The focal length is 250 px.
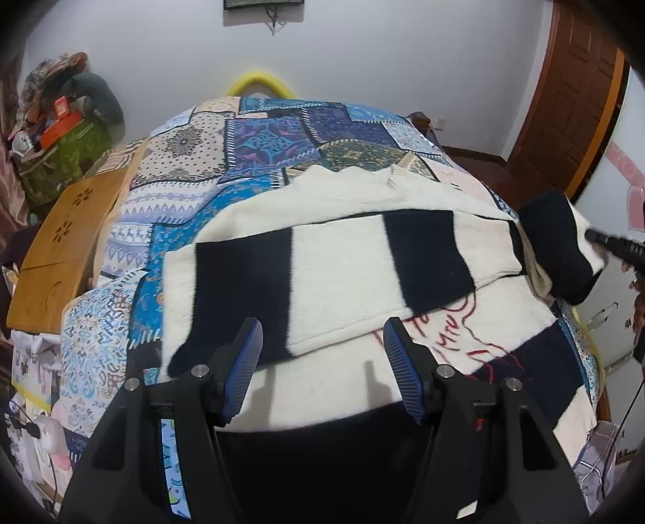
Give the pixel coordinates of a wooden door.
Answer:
(573, 100)

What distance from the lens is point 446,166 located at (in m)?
0.39

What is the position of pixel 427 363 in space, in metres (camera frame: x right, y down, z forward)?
(0.039, 0.038, 0.080)

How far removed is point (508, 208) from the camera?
33.0cm

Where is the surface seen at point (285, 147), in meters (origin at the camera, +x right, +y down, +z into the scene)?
(-0.080, -0.244, 0.492)

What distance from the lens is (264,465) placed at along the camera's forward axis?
0.11 meters

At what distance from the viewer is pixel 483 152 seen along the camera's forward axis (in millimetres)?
1749

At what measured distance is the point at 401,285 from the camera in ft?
0.69

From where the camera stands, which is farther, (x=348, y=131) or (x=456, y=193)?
(x=348, y=131)

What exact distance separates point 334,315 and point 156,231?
0.36 metres

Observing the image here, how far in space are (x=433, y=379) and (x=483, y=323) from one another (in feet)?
0.59

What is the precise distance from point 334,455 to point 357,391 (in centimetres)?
4.7

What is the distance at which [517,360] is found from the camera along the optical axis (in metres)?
0.16

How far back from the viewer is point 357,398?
0.471ft

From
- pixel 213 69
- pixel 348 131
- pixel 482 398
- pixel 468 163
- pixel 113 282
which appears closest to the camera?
pixel 482 398

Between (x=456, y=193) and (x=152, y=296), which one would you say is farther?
(x=456, y=193)

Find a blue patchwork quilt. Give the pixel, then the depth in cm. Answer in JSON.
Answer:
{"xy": [257, 136], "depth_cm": 50.5}

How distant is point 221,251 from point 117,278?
0.21 meters

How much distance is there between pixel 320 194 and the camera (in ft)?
0.92
